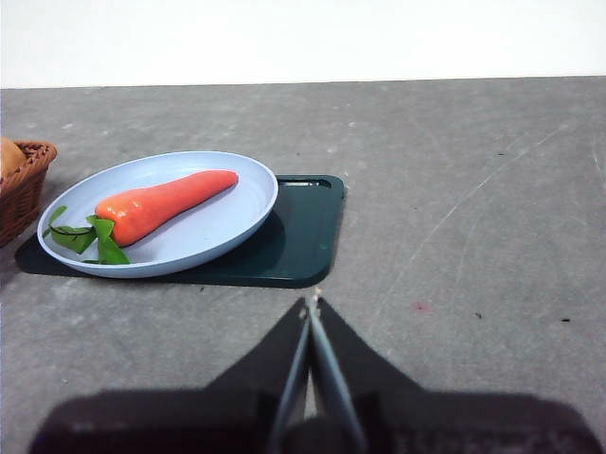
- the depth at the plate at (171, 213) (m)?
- The image puts the plate at (171, 213) at a depth of 0.379 m.
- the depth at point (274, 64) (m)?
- The image puts point (274, 64) at a depth of 0.761 m.
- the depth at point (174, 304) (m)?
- The image puts point (174, 304) at a depth of 0.317 m.
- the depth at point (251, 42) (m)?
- The image puts point (251, 42) at a depth of 0.744 m.
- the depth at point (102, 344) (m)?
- The image puts point (102, 344) at a depth of 0.288 m.
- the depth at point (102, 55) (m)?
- The image puts point (102, 55) at a depth of 0.798 m.
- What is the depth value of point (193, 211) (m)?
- Point (193, 211) lies at roughly 0.406 m from the camera.
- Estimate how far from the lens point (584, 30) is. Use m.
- The camera is separated from point (584, 30) by 0.657 m.
